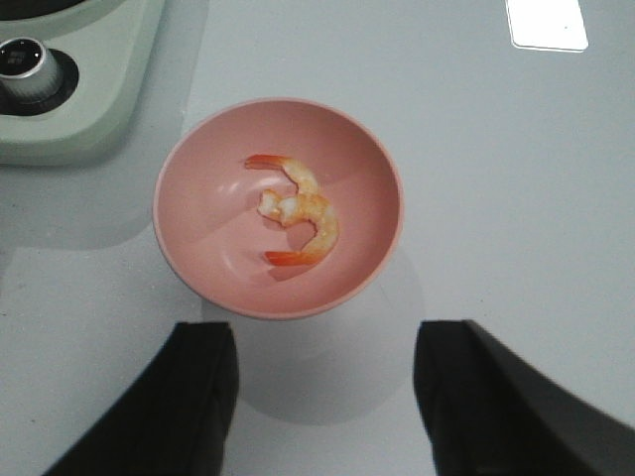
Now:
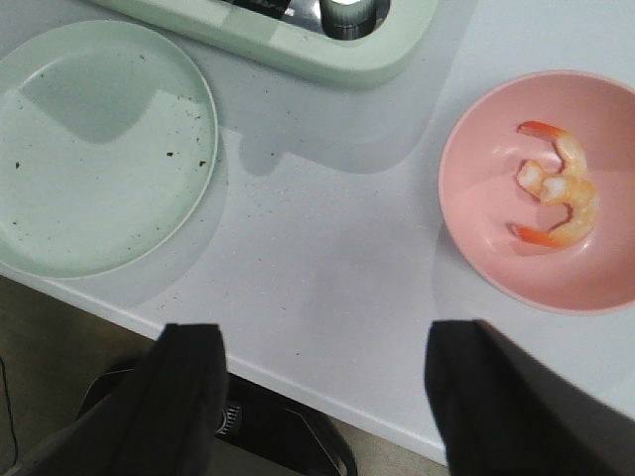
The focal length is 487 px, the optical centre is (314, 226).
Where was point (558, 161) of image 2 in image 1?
[293, 185]
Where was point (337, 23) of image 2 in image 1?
[23, 100]
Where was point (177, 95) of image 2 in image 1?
out of view
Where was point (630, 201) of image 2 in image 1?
[359, 203]
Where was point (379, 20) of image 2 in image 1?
[70, 90]
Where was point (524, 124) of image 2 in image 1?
[249, 159]
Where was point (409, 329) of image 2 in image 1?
hidden
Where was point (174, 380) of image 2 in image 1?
on the gripper
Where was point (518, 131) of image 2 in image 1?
[247, 167]
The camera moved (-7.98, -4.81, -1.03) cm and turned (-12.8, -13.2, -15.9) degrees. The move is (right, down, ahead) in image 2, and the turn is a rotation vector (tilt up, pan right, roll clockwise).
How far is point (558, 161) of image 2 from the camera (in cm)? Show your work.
Match in image 1: (293, 185)
Lens distortion: small
Without the rotation = (293, 185) rotated by (12.8, 13.2, 15.9) degrees = (436, 82)
Disparity in x = 436 - 558 = -122 px
Pixels from centre = 436 - 314 = 122 px
Depth = (focal length * move right - pixels from centre * move ahead) / disparity = (487 * (-7.98) - 122 * (-1.03)) / (-122) = (-3886.26 - (-125.66)) / (-122) = -3760.6 / (-122) = 30.8 cm
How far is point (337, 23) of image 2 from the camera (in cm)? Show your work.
Match in image 1: (23, 100)
Lens distortion: small
Without the rotation = (23, 100) rotated by (12.8, 13.2, 15.9) degrees = (196, -68)
Disparity in x = 196 - 337 = -141 px
Pixels from centre = 196 - 314 = -118 px
Depth = (focal length * move right - pixels from centre * move ahead) / disparity = (487 * (-7.98) - (-118) * (-1.03)) / (-141) = (-3886.26 - 121.54) / (-141) = -4007.8 / (-141) = 28.4 cm
